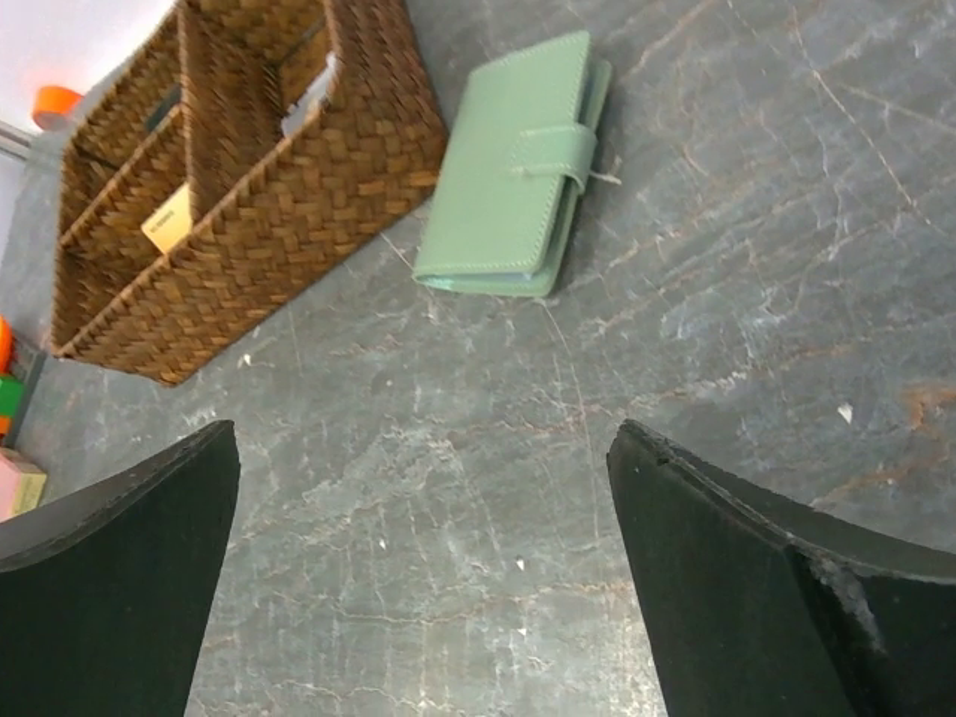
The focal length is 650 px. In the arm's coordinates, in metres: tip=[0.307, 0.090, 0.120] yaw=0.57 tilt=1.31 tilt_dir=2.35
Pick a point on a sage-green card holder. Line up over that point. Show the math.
Sage-green card holder: pixel (523, 135)
Going straight down, the gripper lands at: (614, 489)
Error right in the picture ≈ -0.015 m
Error up in the picture ≈ 0.146 m
Picture right, in the arm's axes = (cos(yaw), sin(yaw)) = (cos(0.57), sin(0.57)) = (0.842, 0.540)
Picture up, in the arm's axes = (-sin(yaw), cos(yaw)) = (-0.540, 0.842)
Move = error right × picture right + error up × picture up = -0.015 × (0.842, 0.540) + 0.146 × (-0.540, 0.842) = (-0.091, 0.115) m
New position = tip + move = (0.307, 0.090) + (-0.091, 0.115) = (0.216, 0.205) m
Length of the move = √((-0.091)² + 0.115²) = 0.147 m
Already lined up (within 0.02 m)? 0.147 ≥ 0.02, so no
